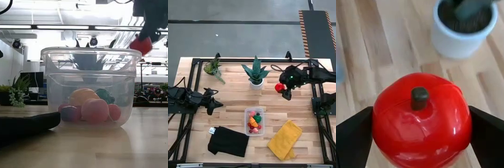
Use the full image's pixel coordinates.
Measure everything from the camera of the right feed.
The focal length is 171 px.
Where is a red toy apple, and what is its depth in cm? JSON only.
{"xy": [421, 120], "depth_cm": 8.0}
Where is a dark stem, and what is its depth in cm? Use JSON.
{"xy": [419, 96], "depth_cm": 7.4}
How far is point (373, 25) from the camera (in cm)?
34.6
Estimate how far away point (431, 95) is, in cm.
8.4
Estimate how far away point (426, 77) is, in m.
0.094
